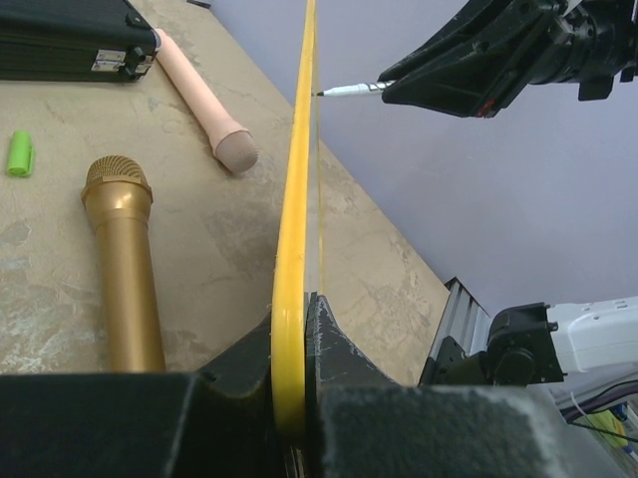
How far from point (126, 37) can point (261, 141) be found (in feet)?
0.712

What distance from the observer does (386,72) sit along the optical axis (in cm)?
31.0

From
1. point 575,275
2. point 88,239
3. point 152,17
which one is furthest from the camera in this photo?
point 575,275

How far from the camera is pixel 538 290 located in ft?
2.253

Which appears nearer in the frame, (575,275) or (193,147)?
(193,147)

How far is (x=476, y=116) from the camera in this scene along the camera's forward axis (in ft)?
1.082

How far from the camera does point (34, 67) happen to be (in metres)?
0.335

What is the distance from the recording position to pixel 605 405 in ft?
2.138

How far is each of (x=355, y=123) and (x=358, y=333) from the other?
0.435 m

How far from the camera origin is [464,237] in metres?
0.712

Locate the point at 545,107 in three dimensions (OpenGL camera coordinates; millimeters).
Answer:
(346, 213, -604)

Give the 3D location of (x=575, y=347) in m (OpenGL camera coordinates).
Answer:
(0.244, -0.102, -0.375)

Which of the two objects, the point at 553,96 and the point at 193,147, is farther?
the point at 553,96

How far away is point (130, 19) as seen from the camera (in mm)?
395

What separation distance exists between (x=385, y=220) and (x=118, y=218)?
0.493m

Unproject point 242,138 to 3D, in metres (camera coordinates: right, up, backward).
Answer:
(-0.094, 0.118, -0.442)

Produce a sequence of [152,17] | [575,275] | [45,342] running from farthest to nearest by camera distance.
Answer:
[575,275]
[152,17]
[45,342]

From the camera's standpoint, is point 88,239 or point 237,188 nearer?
point 88,239

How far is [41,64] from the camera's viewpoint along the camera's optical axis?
33.7 cm

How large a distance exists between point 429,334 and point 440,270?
216 millimetres

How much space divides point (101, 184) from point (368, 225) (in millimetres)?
429

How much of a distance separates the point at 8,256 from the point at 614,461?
949mm

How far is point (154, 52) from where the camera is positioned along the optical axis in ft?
1.379
